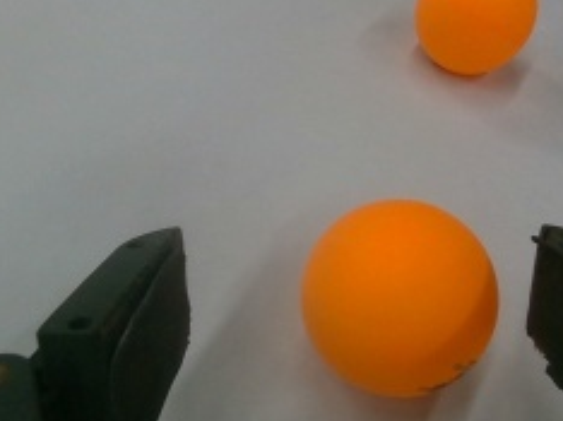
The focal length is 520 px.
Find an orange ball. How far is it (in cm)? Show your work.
Pixel: (398, 285)
Edge pixels: (355, 210), (442, 384)
Span in the image = √((442 - 355)² + (384 - 210)²) = 195 px
True span ≈ 3.7 cm
Distance from the camera = focal length × true span / span in the image = 520 × 3.7 / 195 = 9.9 cm
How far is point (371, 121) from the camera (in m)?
0.170
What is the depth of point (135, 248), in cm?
8.9
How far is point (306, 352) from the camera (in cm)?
12.2
